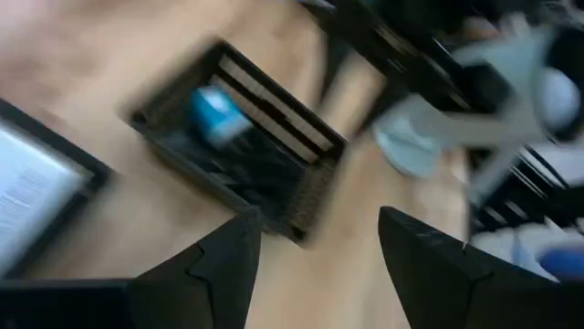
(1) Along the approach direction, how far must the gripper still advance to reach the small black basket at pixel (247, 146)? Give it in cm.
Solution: 15.2 centimetres.
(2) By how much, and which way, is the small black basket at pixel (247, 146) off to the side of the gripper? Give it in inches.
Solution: 2.0 inches to the left.
